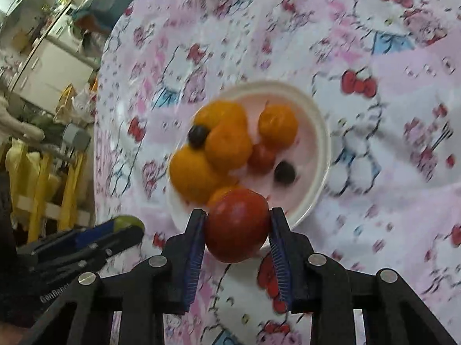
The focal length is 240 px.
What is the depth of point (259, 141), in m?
0.27
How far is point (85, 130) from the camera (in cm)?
173.7
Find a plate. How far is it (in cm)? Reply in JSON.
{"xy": [310, 151], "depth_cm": 22.2}
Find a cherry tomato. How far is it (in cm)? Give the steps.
Position in the image: (237, 227)
Endpoints: (209, 212), (265, 240)
Apparent span = √((265 - 209)² + (240 - 212)²) = 63 px
Physical span ≈ 3.0 cm
Depth = focal length × physical span / apparent span = 240 × 3.0 / 63 = 11.4 cm
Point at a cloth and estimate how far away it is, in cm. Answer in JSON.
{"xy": [408, 20], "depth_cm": 19.4}
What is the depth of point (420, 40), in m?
0.18
